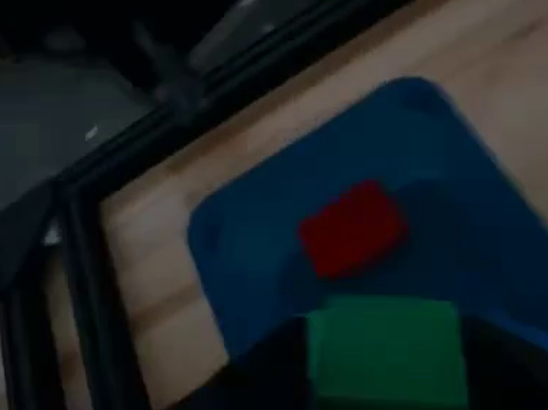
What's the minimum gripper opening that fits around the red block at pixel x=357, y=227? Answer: roughly 1.9 inches
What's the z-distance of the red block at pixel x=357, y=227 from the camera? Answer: roughly 8.9 inches
